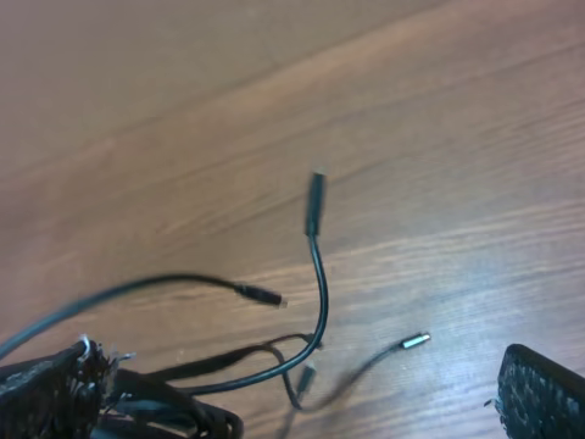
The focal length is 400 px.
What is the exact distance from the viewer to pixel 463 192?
1.497ft

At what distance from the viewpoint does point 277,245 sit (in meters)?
0.532

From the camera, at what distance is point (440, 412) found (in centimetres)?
37.3

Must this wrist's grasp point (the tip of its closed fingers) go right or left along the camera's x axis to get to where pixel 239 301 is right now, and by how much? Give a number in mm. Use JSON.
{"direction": "left", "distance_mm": 72}

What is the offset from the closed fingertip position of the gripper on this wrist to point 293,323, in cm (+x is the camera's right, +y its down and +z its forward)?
(-0.2, 9.1, 38.0)

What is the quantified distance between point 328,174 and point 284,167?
0.242ft

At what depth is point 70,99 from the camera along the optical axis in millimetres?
735

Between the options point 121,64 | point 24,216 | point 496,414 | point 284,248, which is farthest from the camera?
point 24,216

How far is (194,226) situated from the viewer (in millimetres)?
610

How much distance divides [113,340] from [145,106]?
0.429m

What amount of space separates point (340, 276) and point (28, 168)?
78.3 cm

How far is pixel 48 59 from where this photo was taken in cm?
66.0

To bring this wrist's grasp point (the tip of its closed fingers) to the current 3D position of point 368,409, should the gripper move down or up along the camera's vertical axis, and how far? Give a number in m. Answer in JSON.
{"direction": "down", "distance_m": 0.160}

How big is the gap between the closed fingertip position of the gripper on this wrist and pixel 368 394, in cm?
35.4

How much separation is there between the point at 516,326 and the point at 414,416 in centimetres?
13.3

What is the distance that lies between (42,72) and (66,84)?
0.039 meters

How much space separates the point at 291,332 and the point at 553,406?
0.414m

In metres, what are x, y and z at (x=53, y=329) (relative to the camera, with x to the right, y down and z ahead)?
(-0.379, 0.175, 0.640)

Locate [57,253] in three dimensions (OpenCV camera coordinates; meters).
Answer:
(-0.418, 0.060, 0.719)

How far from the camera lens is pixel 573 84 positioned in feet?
1.498

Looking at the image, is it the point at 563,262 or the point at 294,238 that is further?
the point at 294,238

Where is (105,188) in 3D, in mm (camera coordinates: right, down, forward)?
(-346, -58, 745)

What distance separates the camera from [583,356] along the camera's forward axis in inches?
13.57

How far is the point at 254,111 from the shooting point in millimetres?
667

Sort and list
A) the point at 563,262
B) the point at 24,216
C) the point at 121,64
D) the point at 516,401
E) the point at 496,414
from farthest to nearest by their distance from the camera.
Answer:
the point at 24,216 → the point at 121,64 → the point at 563,262 → the point at 496,414 → the point at 516,401

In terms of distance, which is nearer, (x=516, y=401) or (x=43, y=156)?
(x=516, y=401)

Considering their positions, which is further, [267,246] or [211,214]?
[211,214]
